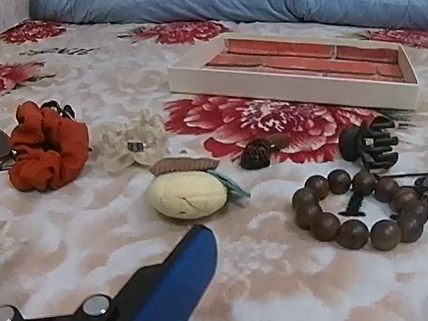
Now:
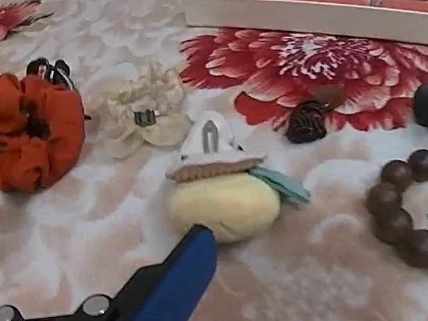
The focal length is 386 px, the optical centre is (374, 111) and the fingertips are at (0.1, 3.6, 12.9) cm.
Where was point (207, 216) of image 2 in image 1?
[175, 194]
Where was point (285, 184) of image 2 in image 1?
[232, 182]
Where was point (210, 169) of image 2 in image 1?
[180, 163]
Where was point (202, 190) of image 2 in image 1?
[174, 177]
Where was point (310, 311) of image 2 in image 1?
[239, 260]
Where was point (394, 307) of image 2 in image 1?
[300, 260]
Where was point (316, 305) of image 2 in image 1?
[244, 258]
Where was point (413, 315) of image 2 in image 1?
[313, 266]
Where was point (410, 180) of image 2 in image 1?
[327, 190]
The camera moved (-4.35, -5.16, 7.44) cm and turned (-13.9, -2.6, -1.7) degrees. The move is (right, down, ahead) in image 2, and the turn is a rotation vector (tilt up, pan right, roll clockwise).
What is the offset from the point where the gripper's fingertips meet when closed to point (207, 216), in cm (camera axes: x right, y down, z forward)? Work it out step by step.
In image 1: (175, 194)
Lens distortion: noticeable, but triangulation still works here
Without the rotation = (175, 194) rotated by (13.9, 2.6, 1.7) degrees = (199, 93)
Disparity in y = 93 − 216 = -123 px
Pixels from centre = 93 − 111 = -18 px
Depth = (focal length × move down − pixels from centre × move ahead) ÷ disparity = (386 × (-5.16) − (-18) × 7.44) ÷ (-123) = (-1991.76 − (-133.92)) ÷ (-123) = -1857.84 ÷ (-123) = 15.1 cm
Right of the camera ≈ -7.2 cm
Down from the camera ≈ 4.5 cm
From the fingertips = (right, down, depth) − fingertips = (-7.2, 4.5, 15.1) − (0.1, 3.6, 12.9) = (-7.3, 0.9, 2.2) cm
Would the fingertips close on that exact spot? no
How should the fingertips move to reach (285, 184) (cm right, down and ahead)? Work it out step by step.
In image 1: (232, 182)
Lens distortion: noticeable, but triangulation still works here
Without the rotation = (232, 182) rotated by (13.9, 2.6, 1.7) degrees = (253, 83)
Disparity in y = 83 − 184 = -101 px
Pixels from centre = 83 − 111 = -28 px
Depth = (focal length × move down − pixels from centre × move ahead) ÷ disparity = (386 × (-5.16) − (-28) × 7.44) ÷ (-101) = (-1991.76 − (-208.32)) ÷ (-101) = -1783.44 ÷ (-101) = 17.7 cm
Right of the camera ≈ -4.2 cm
Down from the camera ≈ 3.4 cm
From the fingertips = (right, down, depth) − fingertips = (-4.2, 3.4, 17.7) − (0.1, 3.6, 12.9) = (-4.3, -0.2, 4.8) cm
Would the fingertips close on that exact spot? no
